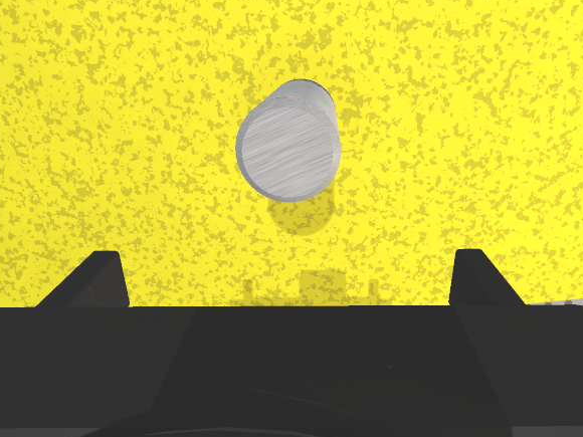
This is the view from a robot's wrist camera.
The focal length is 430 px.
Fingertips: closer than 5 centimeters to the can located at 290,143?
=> No
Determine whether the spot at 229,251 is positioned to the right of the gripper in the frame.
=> No
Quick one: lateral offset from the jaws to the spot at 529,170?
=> Right: 18.1 centimeters
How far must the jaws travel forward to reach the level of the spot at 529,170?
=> 22.8 centimeters
